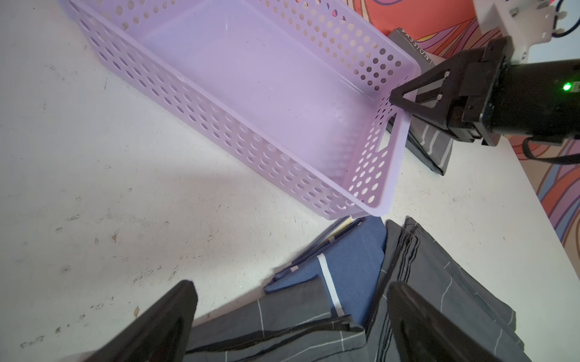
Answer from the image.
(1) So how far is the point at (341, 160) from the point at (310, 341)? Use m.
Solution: 0.209 meters
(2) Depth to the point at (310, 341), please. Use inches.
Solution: 7.6 inches
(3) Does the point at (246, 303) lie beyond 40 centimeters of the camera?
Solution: No
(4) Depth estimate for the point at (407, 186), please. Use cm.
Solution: 33.5 centimeters
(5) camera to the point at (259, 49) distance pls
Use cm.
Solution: 31.7 centimeters
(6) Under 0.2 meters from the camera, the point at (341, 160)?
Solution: No
